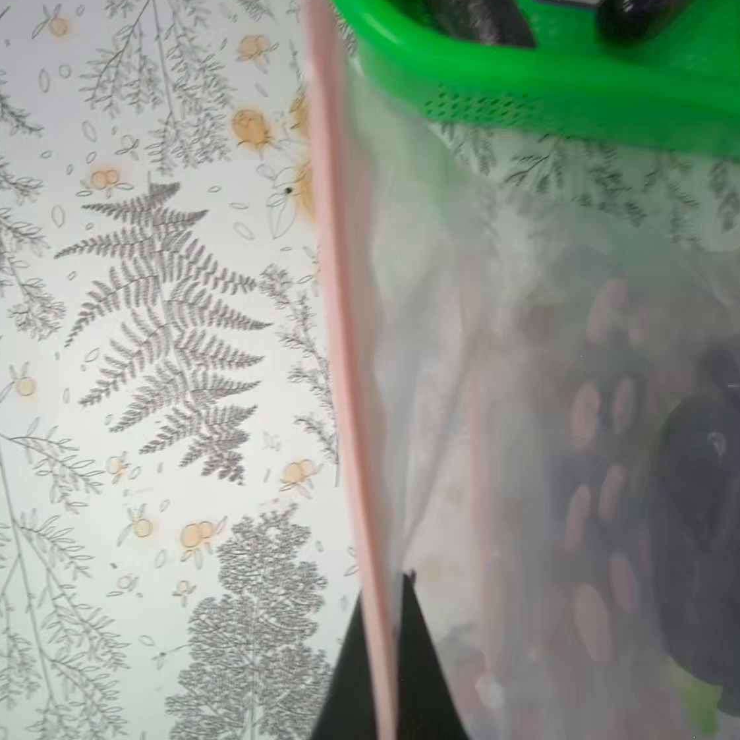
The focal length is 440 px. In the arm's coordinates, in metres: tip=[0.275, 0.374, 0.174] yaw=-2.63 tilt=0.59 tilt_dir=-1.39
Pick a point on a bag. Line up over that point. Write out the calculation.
Bag: at (530, 256)
Spot straight below the gripper: (323, 471)
Gap right in the picture ≈ 0.128 m
Gap up in the picture ≈ 0.122 m
Picture right, in the arm's axes = (cos(yaw), sin(yaw)) = (cos(-2.63), sin(-2.63)) = (-0.872, -0.490)
Picture up, in the arm's axes = (-sin(yaw), cos(yaw)) = (0.490, -0.872)
Move = gap right * picture right + gap up * picture up = 0.128 * (-0.872, -0.490) + 0.122 * (0.490, -0.872) = (-0.052, -0.169) m
New position = tip + move = (0.275, 0.374) + (-0.052, -0.169) = (0.223, 0.205) m
Length of the move = sqrt((-0.052)^2 + (-0.169)^2) = 0.177 m
Already lined up (within 0.02 m)? 0.177 >= 0.02, so no
